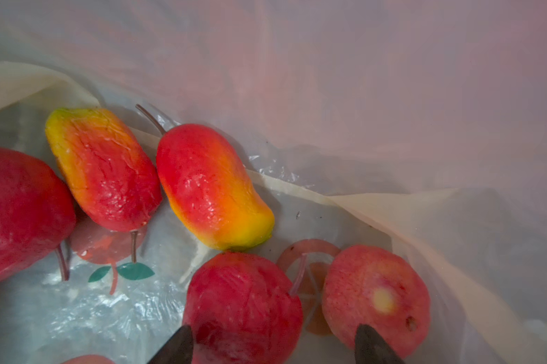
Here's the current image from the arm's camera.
From the camera's viewpoint, would 'go left of the pinkish peach at (376, 294)' be a good hint for finding the larger dark red fruit at (4, 218)?
(a) yes (b) no
Answer: (a) yes
Which side of the larger dark red fruit at (4, 218) is the pinkish peach at (376, 294) not on, right or left?
(a) right (b) left
Answer: (b) left
